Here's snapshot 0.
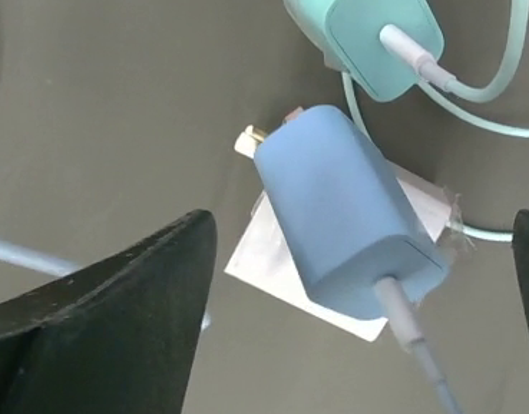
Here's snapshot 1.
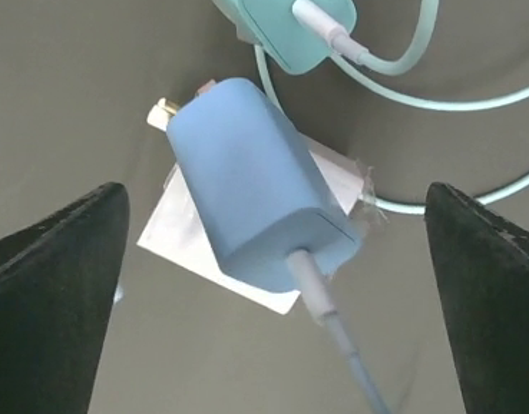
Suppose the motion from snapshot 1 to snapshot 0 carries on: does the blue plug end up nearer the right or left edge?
Right.
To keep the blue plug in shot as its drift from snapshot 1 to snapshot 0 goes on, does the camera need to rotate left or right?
Right.
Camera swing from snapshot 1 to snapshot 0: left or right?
Left.
